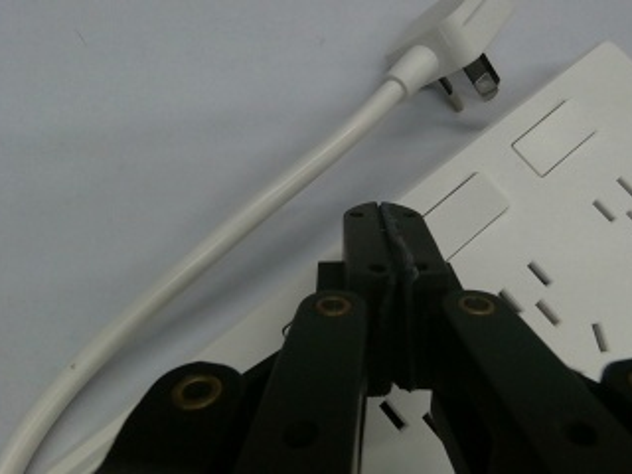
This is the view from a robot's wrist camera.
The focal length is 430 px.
**Which one is more in the foreground, the loose plug located at (449,46) or the spot at (153,36)? Reply in plain English.**
the loose plug located at (449,46)

**Compare the depth of the spot at (111,101) and the spot at (473,271). Which is farther? Reply in plain English.**
That's the spot at (111,101).

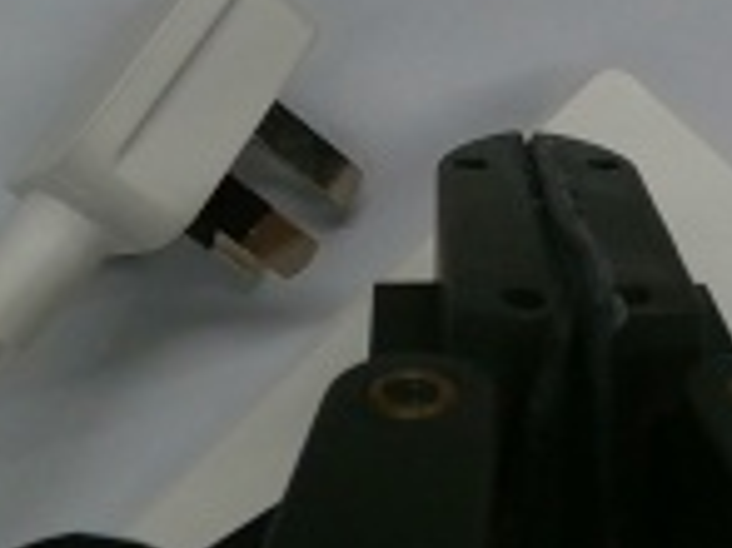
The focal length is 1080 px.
**Which one is more in the foreground, the spot at (211,12) or the spot at (346,191)? Reply in plain English.**
the spot at (211,12)

**Compare the depth of the spot at (400,122) and the spot at (694,396). Which is farther? Reply in plain English.**
That's the spot at (400,122).

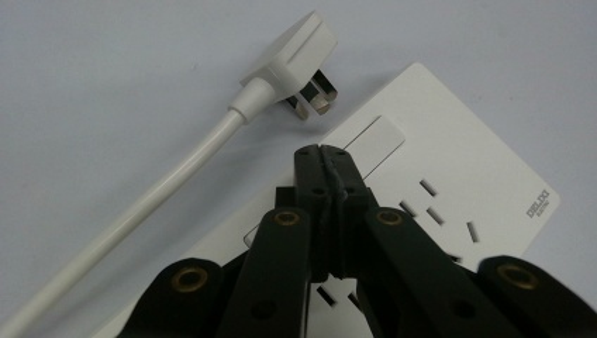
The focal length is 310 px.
**Which one is more in the foreground, the white plug located at (289,66) or the spot at (252,45)? Reply in plain English.**
the white plug located at (289,66)

**Compare the depth of the long rocker switch located at (372,141) and the spot at (521,54). Which is farther? Reply in plain English.**
That's the spot at (521,54).

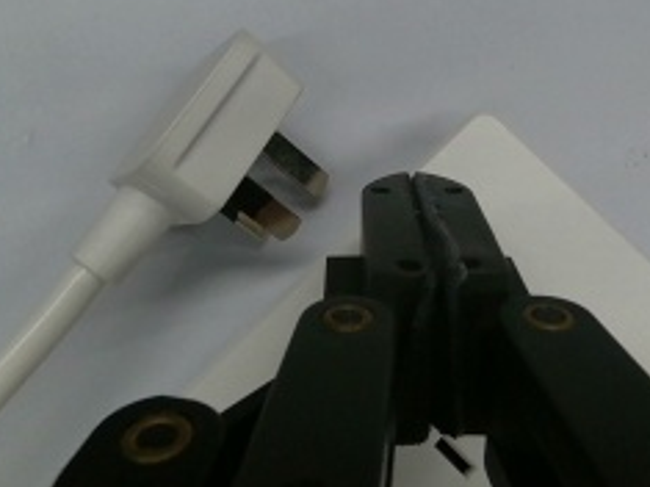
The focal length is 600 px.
**Which one is more in the foreground, the spot at (424,65) or the white three-pin plug located at (219,145)? Reply in plain English.**
the white three-pin plug located at (219,145)

**Compare the depth of the spot at (311,123) and the flat white rectangular power strip located at (598,269). Which is farther? Reply in plain English.**
That's the spot at (311,123).

